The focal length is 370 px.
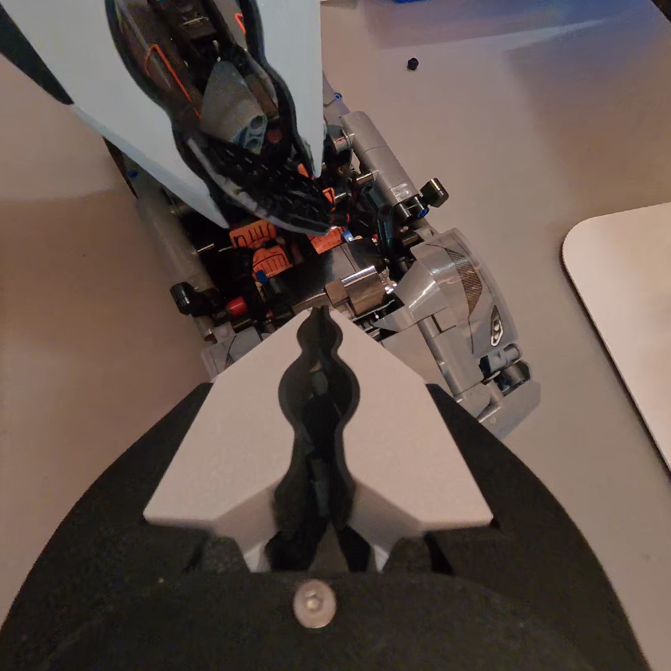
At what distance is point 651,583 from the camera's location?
6.31 inches

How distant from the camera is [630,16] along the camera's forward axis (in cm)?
30.5

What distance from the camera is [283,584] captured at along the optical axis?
0.162ft

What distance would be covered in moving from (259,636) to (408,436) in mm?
47

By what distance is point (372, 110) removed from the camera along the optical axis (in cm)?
26.3

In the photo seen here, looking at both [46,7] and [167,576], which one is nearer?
[167,576]

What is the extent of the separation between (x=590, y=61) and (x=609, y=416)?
263 mm

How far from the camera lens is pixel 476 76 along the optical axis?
27.7 cm

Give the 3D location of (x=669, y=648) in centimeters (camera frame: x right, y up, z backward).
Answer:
(13.6, -12.9, -15.1)

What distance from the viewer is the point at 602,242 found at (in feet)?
0.731

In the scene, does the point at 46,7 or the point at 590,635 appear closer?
the point at 590,635

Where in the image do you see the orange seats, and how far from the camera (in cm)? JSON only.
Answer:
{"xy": [268, 261], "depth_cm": 16.2}

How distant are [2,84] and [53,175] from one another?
0.103 meters

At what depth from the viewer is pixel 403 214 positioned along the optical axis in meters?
0.168

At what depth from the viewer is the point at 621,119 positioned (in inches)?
10.40

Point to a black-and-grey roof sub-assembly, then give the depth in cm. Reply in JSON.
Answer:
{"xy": [260, 179], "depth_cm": 13.4}

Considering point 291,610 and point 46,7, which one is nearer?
point 291,610

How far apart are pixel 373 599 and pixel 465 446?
3.9 centimetres

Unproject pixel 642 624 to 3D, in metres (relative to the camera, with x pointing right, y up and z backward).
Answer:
(0.128, -0.122, -0.154)

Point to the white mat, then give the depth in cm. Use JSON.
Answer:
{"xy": [661, 292], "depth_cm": 21.1}
